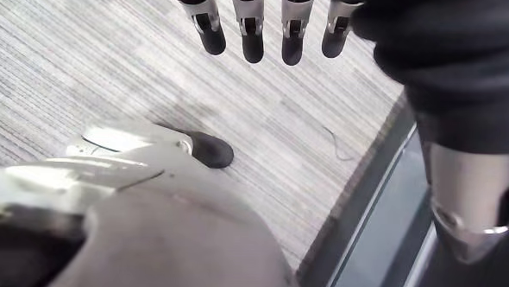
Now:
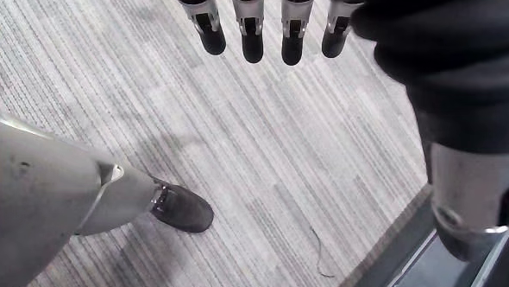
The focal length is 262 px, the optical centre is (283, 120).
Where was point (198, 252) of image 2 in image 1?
[234, 172]
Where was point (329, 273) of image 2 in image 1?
[347, 157]
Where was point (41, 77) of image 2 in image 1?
[36, 70]
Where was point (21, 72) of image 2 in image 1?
[16, 71]
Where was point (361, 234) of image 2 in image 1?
[368, 119]
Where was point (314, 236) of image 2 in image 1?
[328, 132]
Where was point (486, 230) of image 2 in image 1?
on the gripper
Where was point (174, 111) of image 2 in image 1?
[167, 62]
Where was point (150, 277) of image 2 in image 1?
hidden
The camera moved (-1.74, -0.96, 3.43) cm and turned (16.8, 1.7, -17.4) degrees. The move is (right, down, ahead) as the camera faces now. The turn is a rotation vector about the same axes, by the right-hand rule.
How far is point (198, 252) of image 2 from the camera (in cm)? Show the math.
Match in image 1: (234, 172)
Lens distortion: small
With the camera's turn undone = (234, 172) rotated by (-16.8, -1.7, 17.4) degrees = (193, 238)
Parallax in y = 238 - 252 = -14 px
Pixels from centre = 238 - 120 = 118 px
Depth = (focal length * move down - pixels from centre * move ahead) / parallax = (262 * (-0.96) - 118 * 3.43) / (-14) = (-251.52 - 404.74) / (-14) = -656.26 / (-14) = 46.9 cm
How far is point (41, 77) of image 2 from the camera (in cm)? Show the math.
Match in image 1: (36, 70)
Lens distortion: small
With the camera's turn undone = (36, 70) rotated by (-16.8, -1.7, 17.4) degrees = (49, 75)
Parallax in x = 49 - 41 = 8 px, too small to triangulate
Depth by eye ~ 46.6 cm
